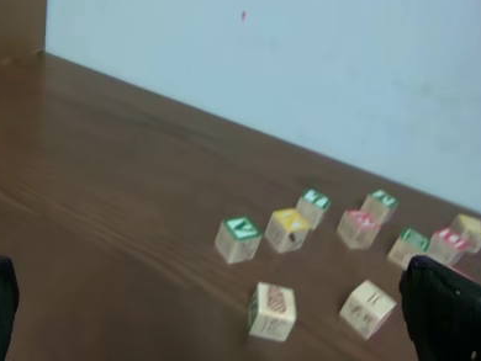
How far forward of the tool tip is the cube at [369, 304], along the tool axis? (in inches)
6.6in
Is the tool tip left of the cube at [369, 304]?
yes
